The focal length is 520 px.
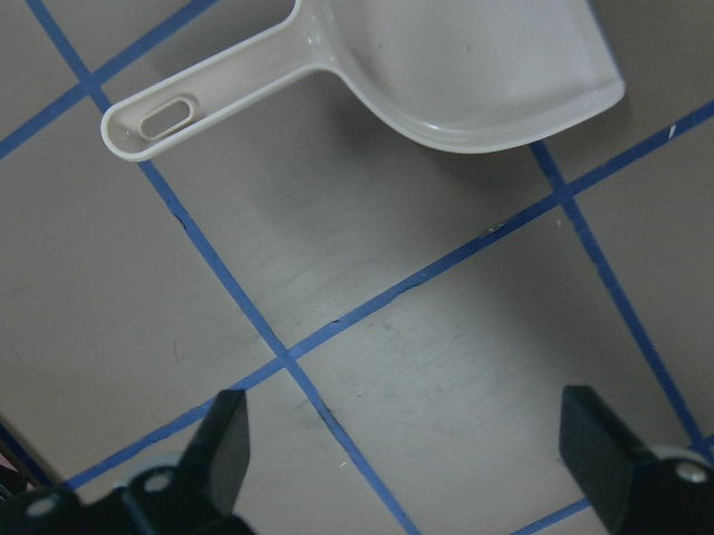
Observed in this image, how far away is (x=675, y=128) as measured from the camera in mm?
353

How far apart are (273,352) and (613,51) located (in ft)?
1.039

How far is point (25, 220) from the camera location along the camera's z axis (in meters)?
0.380

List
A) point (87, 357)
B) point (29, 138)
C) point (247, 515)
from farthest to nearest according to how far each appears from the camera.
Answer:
point (247, 515) → point (87, 357) → point (29, 138)

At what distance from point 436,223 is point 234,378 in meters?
0.196

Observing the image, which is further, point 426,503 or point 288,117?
point 426,503

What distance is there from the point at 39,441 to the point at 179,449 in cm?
11.5

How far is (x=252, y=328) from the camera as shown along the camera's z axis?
1.300 ft

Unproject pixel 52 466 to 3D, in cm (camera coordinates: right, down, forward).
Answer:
(-26.0, 16.7, 43.1)

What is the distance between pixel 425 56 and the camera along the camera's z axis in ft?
1.123

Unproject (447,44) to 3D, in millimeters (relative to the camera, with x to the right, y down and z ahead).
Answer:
(53, -145, 341)

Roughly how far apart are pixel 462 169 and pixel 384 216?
0.063 meters

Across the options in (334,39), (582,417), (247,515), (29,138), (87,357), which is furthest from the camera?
(247,515)

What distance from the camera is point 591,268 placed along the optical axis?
1.240ft

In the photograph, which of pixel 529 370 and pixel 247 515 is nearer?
pixel 529 370

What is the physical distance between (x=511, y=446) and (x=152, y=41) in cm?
39.8

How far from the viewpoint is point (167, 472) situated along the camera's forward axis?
3.83 inches

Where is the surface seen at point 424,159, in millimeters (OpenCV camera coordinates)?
(40, -74, 363)

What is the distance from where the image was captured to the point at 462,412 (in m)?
0.410

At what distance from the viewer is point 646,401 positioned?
403 mm

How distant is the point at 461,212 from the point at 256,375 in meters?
0.200

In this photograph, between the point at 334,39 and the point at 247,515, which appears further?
the point at 247,515

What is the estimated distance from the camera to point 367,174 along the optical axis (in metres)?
0.366
